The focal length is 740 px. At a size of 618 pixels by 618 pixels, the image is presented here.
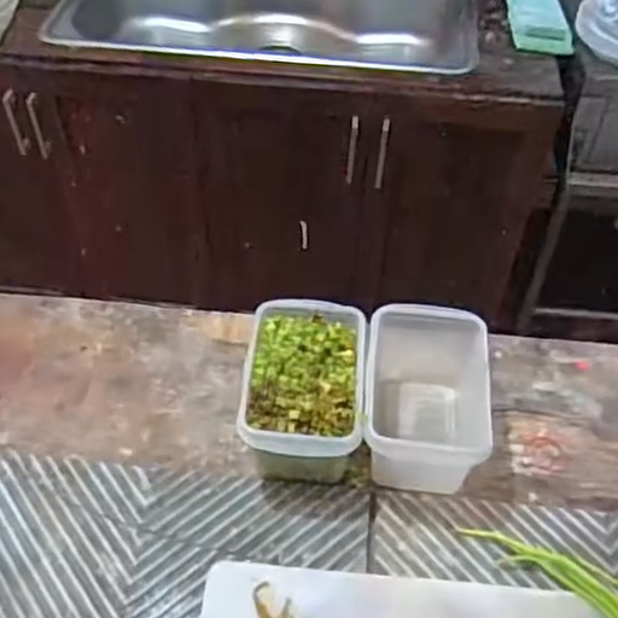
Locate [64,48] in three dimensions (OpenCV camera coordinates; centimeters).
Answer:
(-47.8, -50.9, 142.0)

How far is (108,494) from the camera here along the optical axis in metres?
0.68

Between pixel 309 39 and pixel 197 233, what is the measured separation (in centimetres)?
52.8

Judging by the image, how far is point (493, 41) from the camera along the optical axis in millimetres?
1381

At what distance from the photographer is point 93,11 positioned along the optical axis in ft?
5.38

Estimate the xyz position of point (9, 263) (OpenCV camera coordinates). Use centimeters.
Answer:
(-70.1, -10.6, 170.7)

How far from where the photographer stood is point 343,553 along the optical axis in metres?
0.65

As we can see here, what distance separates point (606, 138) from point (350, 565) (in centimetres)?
102.9

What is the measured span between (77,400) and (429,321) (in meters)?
0.36

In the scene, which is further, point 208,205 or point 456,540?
point 208,205

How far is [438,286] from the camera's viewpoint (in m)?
1.58

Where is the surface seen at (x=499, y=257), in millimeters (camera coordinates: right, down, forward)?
(395, -107, 1564)

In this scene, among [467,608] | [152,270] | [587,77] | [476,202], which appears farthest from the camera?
[152,270]

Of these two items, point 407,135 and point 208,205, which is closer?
point 407,135

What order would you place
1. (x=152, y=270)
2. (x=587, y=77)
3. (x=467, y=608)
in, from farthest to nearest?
(x=152, y=270) > (x=587, y=77) > (x=467, y=608)

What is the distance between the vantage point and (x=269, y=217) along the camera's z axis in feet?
5.13

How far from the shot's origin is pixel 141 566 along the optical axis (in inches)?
25.00

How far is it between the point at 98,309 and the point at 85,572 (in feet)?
0.98

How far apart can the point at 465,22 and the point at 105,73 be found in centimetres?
71.2

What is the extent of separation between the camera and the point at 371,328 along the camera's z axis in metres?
0.69

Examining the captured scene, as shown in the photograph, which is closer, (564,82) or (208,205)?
(564,82)

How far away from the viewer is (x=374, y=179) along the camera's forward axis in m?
1.45

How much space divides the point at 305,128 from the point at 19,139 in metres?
0.59
